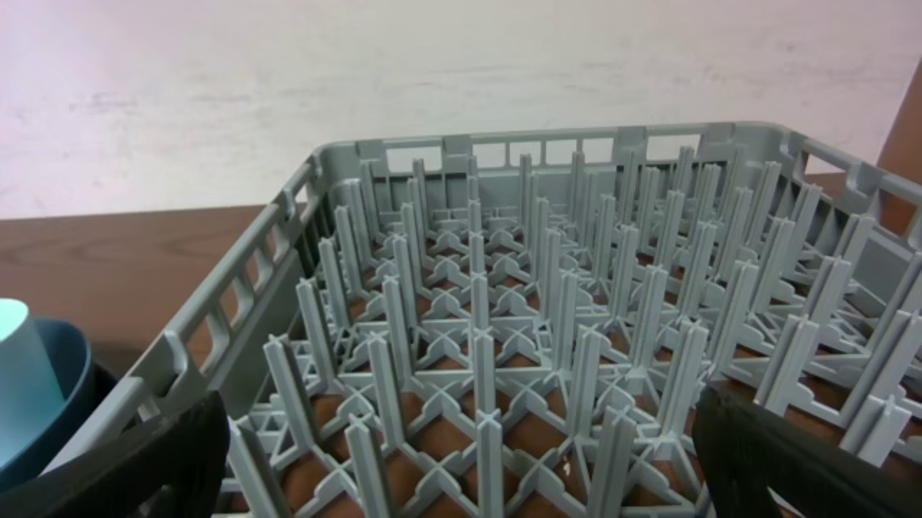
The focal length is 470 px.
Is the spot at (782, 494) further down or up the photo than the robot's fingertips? down
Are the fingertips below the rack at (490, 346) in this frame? yes
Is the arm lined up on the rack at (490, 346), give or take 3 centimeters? no
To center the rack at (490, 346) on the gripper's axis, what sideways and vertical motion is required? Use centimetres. 1.6 centimeters right, 6.9 centimeters down
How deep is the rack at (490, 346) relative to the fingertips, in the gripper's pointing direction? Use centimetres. ~12.6 centimeters
